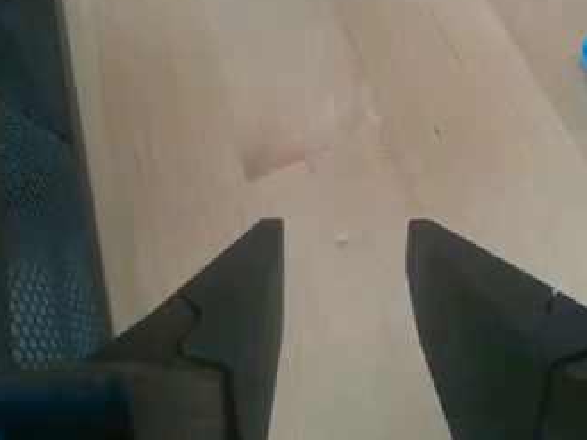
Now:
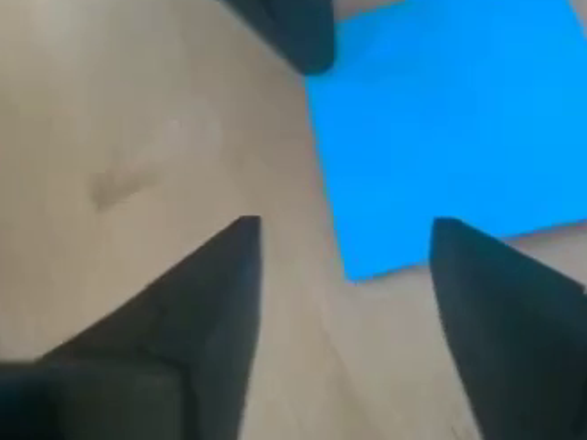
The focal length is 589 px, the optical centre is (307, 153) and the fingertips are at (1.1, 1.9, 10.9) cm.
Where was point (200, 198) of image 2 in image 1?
[355, 183]
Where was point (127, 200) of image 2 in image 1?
[279, 173]
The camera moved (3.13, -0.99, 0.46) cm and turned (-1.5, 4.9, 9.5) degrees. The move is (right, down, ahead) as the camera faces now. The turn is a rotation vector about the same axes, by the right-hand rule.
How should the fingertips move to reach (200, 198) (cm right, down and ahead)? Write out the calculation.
In image 1: (355, 183)
Lens distortion: small
Corrected for the turn = (355, 183) rotated by (1.5, -4.9, -9.5) degrees = (308, 163)
Shift in x = 308 - 200 = 108 px
Pixels from centre = 308 - 307 = 1 px
Depth = (focal length * move right - pixels from centre * move ahead) / shift = (589 * 3.13 - 1 * 0.46) / 108 = (1843.57 - 0.46) / 108 = 1843.11 / 108 = 17.1 cm
Right of the camera = (x - centre x) * depth / focal length = (200 - 307) * 17.1 / 589 = -3.1 cm
Down from the camera = (y - centre y) * depth / focal length = (198 - 153) * 17.1 / 589 = 1.3 cm
Offset = (right, down, depth) - fingertips = (-3.1, 1.3, 17.1) - (1.1, 1.9, 10.9) = (-4.2, -0.6, 6.2) cm
Would closing now pinch that exact spot? no
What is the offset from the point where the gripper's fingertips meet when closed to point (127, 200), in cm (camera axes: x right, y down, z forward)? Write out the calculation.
In image 1: (279, 173)
Lens distortion: small
Corrected for the turn = (279, 173) rotated by (1.5, -4.9, -9.5) degrees = (231, 166)
Shift in x = 231 - 127 = 104 px
Pixels from centre = 231 - 307 = -76 px
Depth = (focal length * move right - pixels from centre * move ahead) / shift = (589 * 3.13 - (-76) * 0.46) / 104 = (1843.57 - (-34.96)) / 104 = 1878.53 / 104 = 18.1 cm
Right of the camera = (x - centre x) * depth / focal length = (127 - 307) * 18.1 / 589 = -5.5 cm
Down from the camera = (y - centre y) * depth / focal length = (200 - 153) * 18.1 / 589 = 1.4 cm
Offset = (right, down, depth) - fingertips = (-5.5, 1.4, 18.1) - (1.1, 1.9, 10.9) = (-6.6, -0.5, 7.2) cm
Would closing now pinch that exact spot? no
